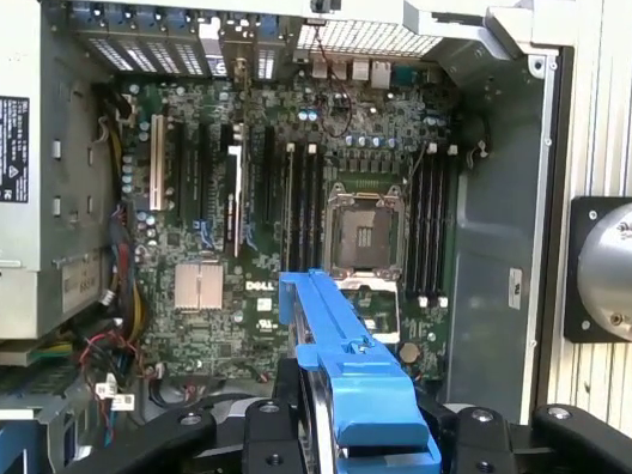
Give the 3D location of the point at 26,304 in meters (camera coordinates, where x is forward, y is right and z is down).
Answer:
(0.293, -0.184, 0.043)

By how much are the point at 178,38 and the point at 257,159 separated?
0.464 ft

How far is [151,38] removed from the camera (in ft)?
1.090

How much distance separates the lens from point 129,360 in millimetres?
420

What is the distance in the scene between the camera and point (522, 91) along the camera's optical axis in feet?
1.187

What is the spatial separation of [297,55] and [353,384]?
35.1 cm

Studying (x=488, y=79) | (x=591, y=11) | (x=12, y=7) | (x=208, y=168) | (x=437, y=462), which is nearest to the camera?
(x=437, y=462)

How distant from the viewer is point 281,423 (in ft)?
0.347

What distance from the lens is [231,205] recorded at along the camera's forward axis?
38.0 centimetres

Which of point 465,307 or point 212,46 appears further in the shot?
point 465,307

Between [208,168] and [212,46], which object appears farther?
[208,168]

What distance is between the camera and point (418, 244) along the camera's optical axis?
476 millimetres

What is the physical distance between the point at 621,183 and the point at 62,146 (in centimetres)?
55.4

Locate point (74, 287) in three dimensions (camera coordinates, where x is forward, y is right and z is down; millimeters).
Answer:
(356, -185, 39)

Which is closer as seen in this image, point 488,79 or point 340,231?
point 488,79

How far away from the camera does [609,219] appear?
0.513 meters

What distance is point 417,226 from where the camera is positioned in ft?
1.558

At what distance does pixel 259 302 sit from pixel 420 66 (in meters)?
0.270

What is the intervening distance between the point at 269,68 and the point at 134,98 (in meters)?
0.133

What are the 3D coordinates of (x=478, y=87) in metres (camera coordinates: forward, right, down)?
(0.417, 0.141, -0.130)

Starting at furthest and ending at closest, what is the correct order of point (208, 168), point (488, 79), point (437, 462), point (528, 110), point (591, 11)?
point (591, 11), point (208, 168), point (488, 79), point (528, 110), point (437, 462)

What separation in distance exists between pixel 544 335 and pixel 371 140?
0.231 meters

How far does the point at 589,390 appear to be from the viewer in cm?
55.3
